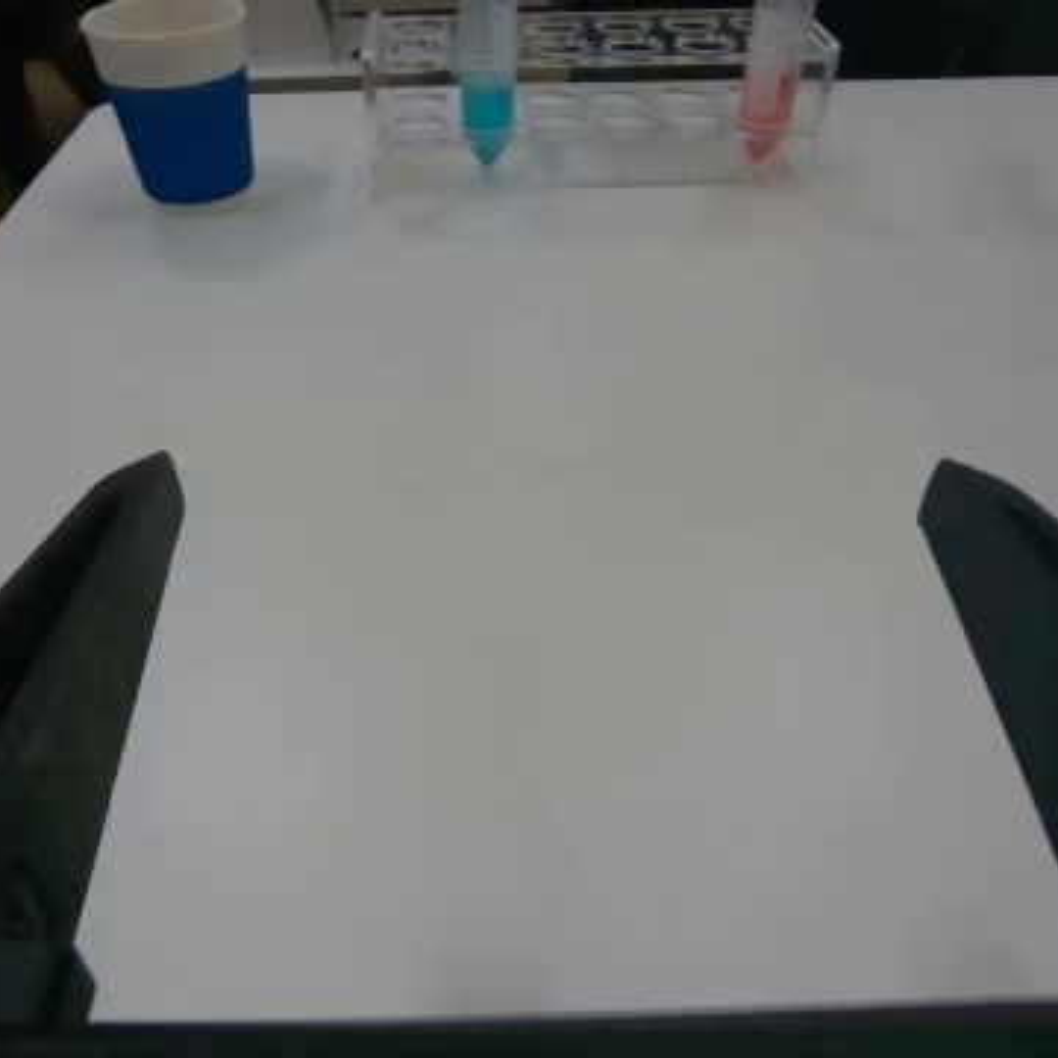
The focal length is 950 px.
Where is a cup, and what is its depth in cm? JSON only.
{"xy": [177, 127], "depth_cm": 45.9}
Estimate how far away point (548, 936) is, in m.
0.224
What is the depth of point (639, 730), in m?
0.264
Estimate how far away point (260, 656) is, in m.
0.285
